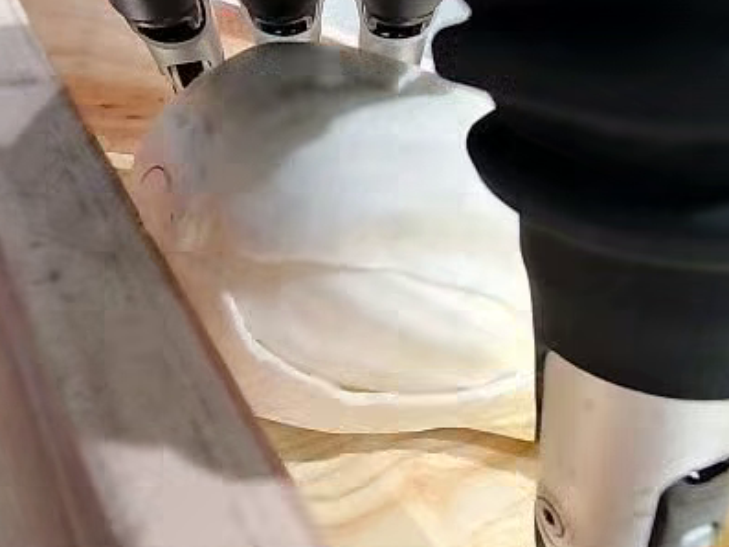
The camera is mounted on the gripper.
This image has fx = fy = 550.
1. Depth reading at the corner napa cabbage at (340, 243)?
10 cm
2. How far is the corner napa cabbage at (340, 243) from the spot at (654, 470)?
6 cm
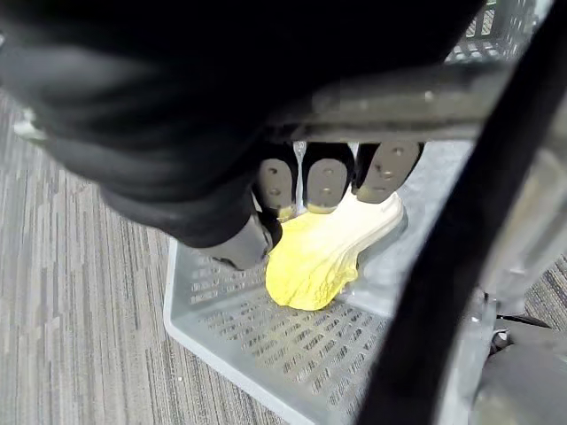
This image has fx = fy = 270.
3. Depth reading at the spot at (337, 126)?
7 cm
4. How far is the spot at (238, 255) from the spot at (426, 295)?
6 cm
